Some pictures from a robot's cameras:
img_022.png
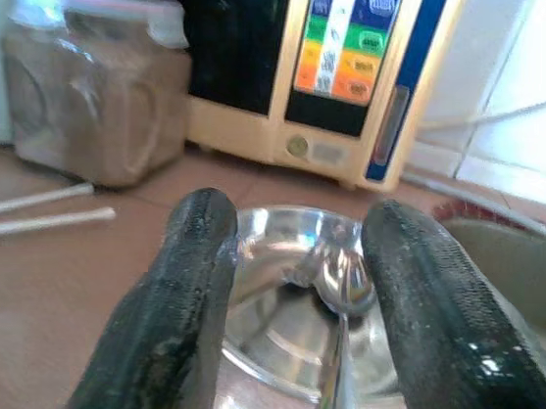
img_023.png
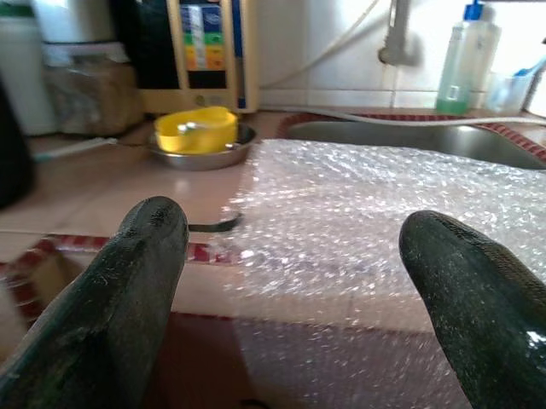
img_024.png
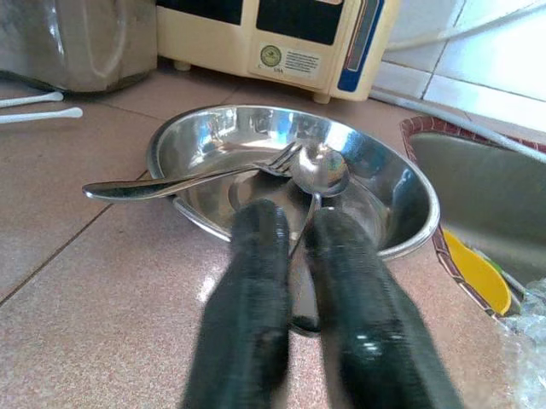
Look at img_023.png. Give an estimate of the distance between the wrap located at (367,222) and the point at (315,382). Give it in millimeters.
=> 214
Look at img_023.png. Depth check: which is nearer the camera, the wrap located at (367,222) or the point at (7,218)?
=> wrap located at (367,222)
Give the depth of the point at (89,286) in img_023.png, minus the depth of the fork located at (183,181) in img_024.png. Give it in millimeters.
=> -96
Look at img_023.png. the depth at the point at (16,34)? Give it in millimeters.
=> 528
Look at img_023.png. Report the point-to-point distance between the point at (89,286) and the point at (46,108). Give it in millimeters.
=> 652
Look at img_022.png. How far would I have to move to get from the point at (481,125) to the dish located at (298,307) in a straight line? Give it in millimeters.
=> 377
